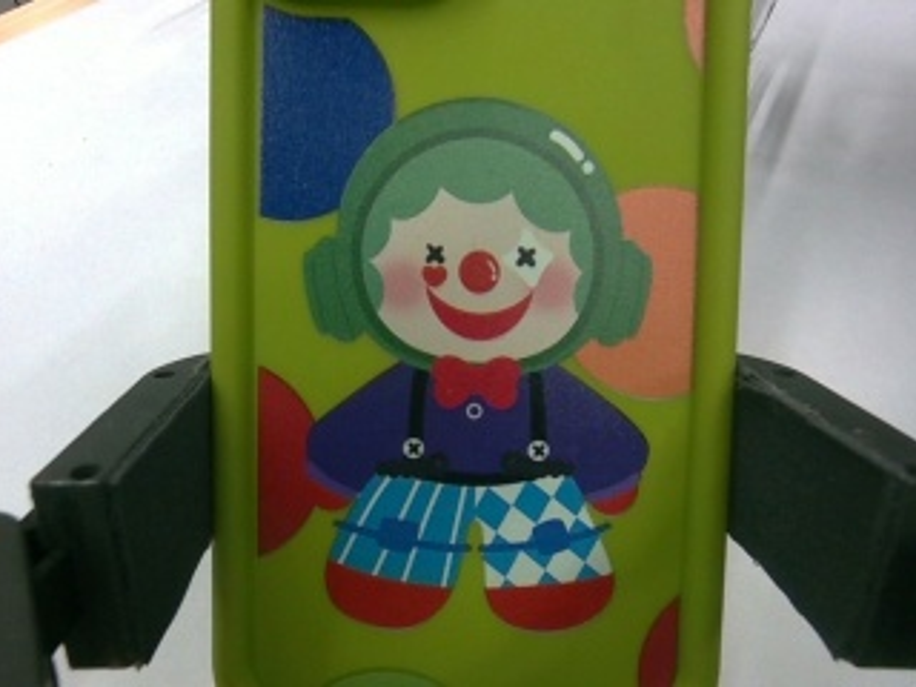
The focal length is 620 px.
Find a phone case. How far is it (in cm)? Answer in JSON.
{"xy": [476, 150], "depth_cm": 8.0}
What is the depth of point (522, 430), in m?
0.083
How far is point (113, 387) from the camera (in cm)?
19.0
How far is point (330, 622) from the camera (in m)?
0.086
